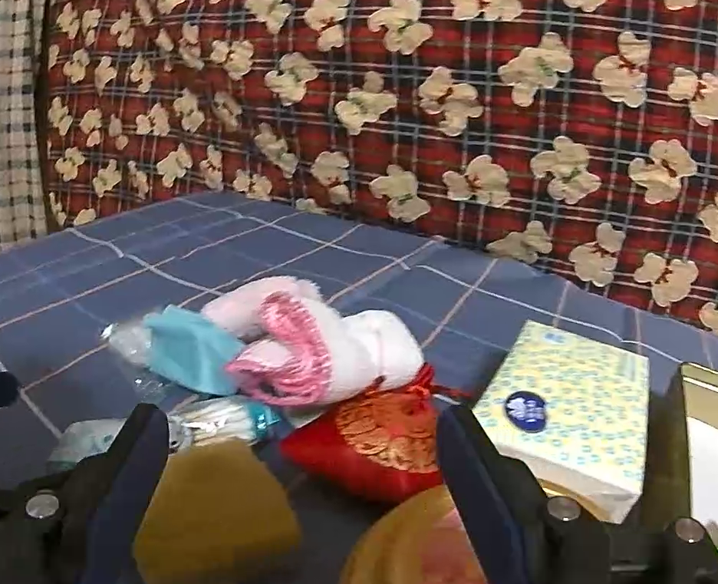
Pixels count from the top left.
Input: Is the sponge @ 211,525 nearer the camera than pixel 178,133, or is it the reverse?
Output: Closer: the sponge @ 211,525
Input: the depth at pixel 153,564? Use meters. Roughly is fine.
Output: I'd say 0.14 meters.
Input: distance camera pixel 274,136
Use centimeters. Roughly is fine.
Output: About 61 centimeters.
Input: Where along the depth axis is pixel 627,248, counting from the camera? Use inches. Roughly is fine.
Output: It's 18 inches away.
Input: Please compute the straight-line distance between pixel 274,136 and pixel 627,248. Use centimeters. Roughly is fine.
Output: About 47 centimeters, straight-line.
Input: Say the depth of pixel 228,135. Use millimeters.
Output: Somewhere near 666 millimeters.
